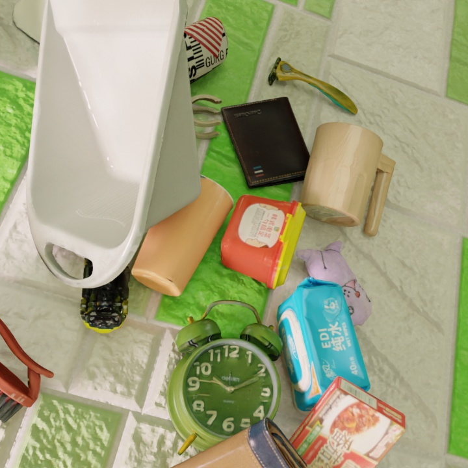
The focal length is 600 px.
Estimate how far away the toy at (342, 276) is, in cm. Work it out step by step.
Edges: (320, 249), (357, 325)
True size ≈ 9.9 cm
Size in pixels = √((357 − 320)² + (325 − 249)²) = 85 px
Depth = focal length × true size / size in pixels = 600 × 9.9 / 85 = 69.9 cm
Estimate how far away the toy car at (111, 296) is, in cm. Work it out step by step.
Edges: (90, 261), (85, 325)
True size ≈ 6.8 cm
Size in pixels = √((90 − 85)² + (325 − 261)²) = 64 px
Depth = focal length × true size / size in pixels = 600 × 6.8 / 64 = 63.8 cm
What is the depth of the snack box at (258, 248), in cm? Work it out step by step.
Edges: (296, 201), (268, 288)
True size ≈ 10.4 cm
Size in pixels = √((296 − 268)² + (288 − 201)²) = 91 px
Depth = focal length × true size / size in pixels = 600 × 10.4 / 91 = 68.6 cm
